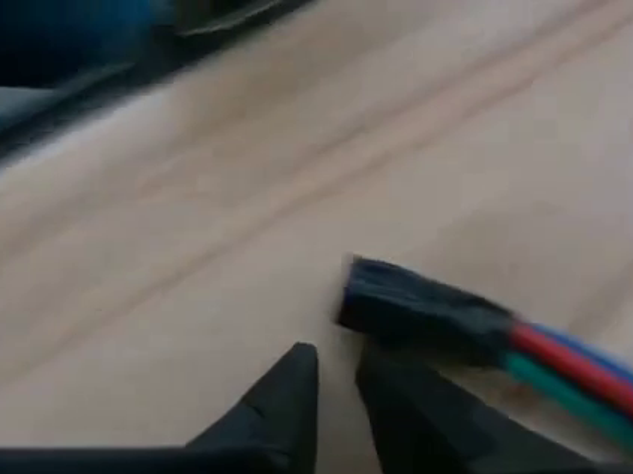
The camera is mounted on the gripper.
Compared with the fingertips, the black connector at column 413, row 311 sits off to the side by 15 millimeters to the right.
